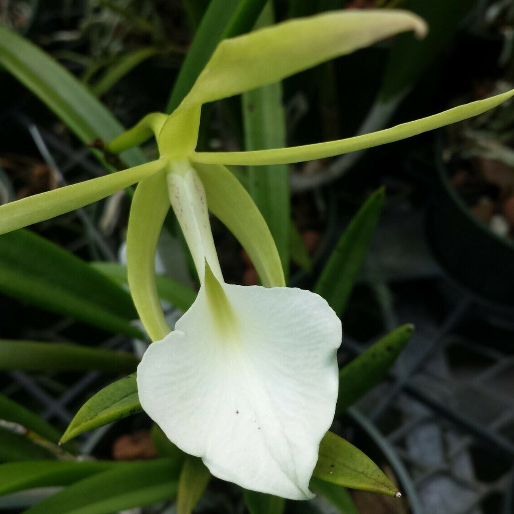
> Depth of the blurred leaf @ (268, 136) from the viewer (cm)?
around 19.5 cm
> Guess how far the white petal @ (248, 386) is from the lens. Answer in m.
around 0.130 m
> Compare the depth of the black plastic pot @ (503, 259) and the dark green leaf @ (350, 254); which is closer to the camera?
the dark green leaf
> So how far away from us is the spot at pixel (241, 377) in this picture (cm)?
around 13.1 cm
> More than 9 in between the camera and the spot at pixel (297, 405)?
no
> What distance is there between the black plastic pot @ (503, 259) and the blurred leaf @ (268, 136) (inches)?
around 4.7 in
